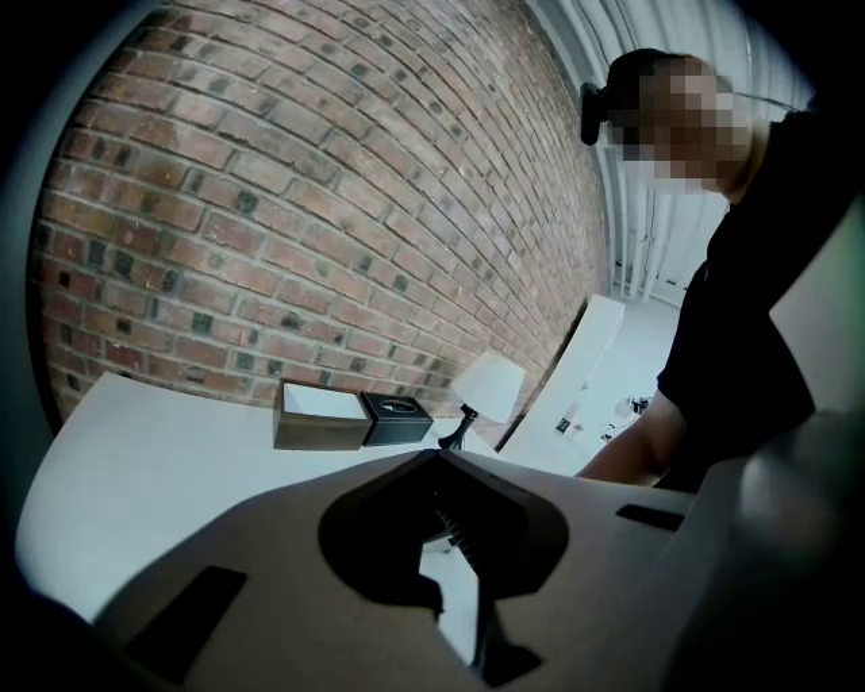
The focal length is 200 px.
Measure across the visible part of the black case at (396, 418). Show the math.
Physical span ≈ 13.8 cm
Edges: (395, 396), (398, 444)
Apparent span = √((398 − 395)² + (444 − 396)²) = 48 px
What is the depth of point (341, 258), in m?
0.389
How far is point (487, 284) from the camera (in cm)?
68.6
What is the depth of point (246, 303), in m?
0.310
